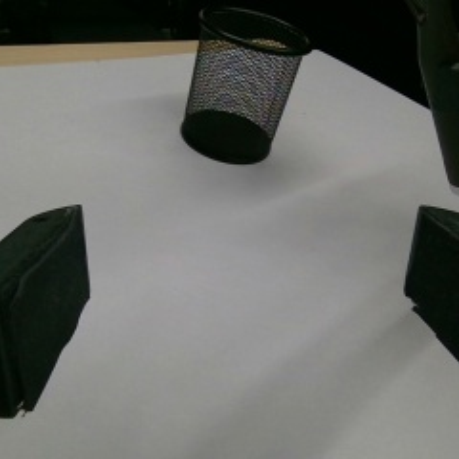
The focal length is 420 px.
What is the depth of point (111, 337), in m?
0.204
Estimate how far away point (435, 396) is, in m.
0.222
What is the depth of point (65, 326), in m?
0.087
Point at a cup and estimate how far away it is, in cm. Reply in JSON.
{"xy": [253, 48], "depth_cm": 28.5}
